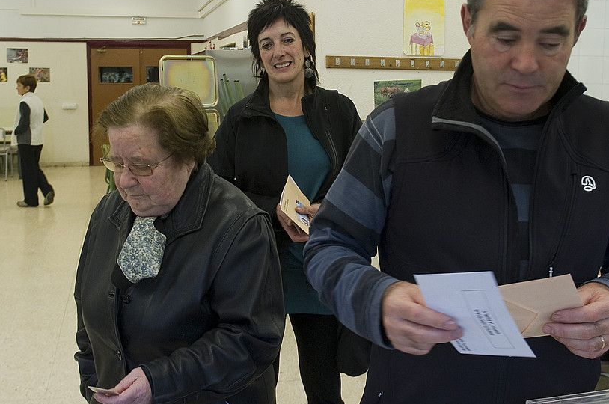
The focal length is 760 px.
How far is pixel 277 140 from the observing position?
2977 mm

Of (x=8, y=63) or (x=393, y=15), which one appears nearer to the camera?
(x=393, y=15)

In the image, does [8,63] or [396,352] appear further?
[8,63]

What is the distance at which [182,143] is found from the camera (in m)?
1.97

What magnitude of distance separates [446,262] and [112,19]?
15.6m

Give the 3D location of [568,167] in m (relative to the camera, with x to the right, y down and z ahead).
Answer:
(0.50, -0.07, 1.40)

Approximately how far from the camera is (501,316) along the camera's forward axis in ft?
3.78

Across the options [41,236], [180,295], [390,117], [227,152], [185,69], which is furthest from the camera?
[41,236]

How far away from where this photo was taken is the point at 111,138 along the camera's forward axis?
1.95 metres

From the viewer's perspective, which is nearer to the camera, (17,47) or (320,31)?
(320,31)

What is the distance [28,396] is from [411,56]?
3539 mm

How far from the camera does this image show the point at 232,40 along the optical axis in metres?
10.6

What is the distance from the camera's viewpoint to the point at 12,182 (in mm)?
13629

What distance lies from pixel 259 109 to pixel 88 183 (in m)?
11.0

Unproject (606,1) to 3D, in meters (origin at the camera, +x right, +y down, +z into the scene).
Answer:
(2.50, -1.66, 6.07)

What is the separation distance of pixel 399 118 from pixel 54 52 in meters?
15.6

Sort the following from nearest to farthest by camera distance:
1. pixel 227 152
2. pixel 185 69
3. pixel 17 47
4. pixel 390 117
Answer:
pixel 390 117
pixel 227 152
pixel 185 69
pixel 17 47

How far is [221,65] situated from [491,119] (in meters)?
4.39

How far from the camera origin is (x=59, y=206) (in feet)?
35.8

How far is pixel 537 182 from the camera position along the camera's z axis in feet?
4.55

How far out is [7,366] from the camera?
471cm

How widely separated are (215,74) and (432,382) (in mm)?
4314

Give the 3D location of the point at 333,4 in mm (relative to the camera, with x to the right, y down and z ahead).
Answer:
(217, -1482, 5648)
